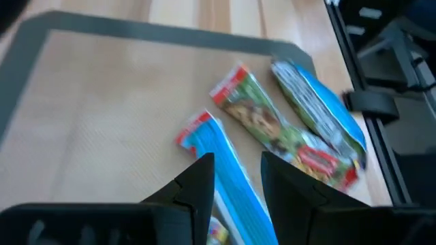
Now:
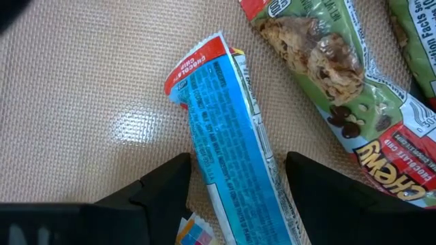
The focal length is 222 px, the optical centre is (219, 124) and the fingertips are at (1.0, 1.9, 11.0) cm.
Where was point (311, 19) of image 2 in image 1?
[250, 100]
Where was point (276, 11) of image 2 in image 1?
[233, 99]
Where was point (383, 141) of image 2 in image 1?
[300, 155]
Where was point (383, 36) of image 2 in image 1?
[285, 106]
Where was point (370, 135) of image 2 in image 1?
[293, 153]
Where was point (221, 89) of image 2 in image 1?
[212, 134]
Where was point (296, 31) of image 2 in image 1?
[244, 106]
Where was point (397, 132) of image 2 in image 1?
[305, 149]
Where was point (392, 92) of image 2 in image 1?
[296, 130]
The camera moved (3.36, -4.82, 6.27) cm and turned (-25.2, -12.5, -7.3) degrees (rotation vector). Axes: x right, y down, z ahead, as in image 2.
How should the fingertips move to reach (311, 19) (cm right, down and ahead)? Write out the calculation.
In image 1: (250, 100)
Lens distortion: small
Without the rotation = (250, 100) rotated by (25.2, 12.5, 7.3) degrees = (323, -8)
Shift in y = -8 − 19 = -27 px
Pixels from centre = -8 − 124 = -132 px
Depth = (focal length × move down − pixels from centre × move ahead) / shift = (222 × (-4.82) − (-132) × 6.27) / (-27) = (-1070.04 − (-827.64)) / (-27) = -242.4 / (-27) = 9.0 cm
Right of the camera = (x − centre x) × depth / focal length = (311 − 219) × 9.0 / 222 = 3.7 cm
Down from the camera = (y − centre y) × depth / focal length = (19 − 124) × 9.0 / 222 = -4.3 cm
Offset = (right, down, depth) − fingertips = (3.7, -4.3, 9.0) − (1.0, 1.9, 11.0) = (2.7, -6.2, -2.0) cm
Is that point where the fingertips would close? no
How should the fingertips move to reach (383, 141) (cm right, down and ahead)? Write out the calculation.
In image 1: (300, 155)
Lens distortion: small
Without the rotation = (300, 155) rotated by (25.2, 12.5, 7.3) degrees = (366, 68)
Shift in y = 68 − 141 = -73 px
Pixels from centre = 68 − 124 = -56 px
Depth = (focal length × move down − pixels from centre × move ahead) / shift = (222 × (-4.82) − (-56) × 6.27) / (-73) = (-1070.04 − (-351.12)) / (-73) = -718.92 / (-73) = 9.8 cm
Right of the camera = (x − centre x) × depth / focal length = (383 − 219) × 9.8 / 222 = 7.2 cm
Down from the camera = (y − centre y) × depth / focal length = (141 − 124) × 9.8 / 222 = 0.8 cm
Offset = (right, down, depth) − fingertips = (7.2, 0.8, 9.8) − (1.0, 1.9, 11.0) = (6.2, -1.1, -1.2) cm
Is that point where the fingertips would close? no
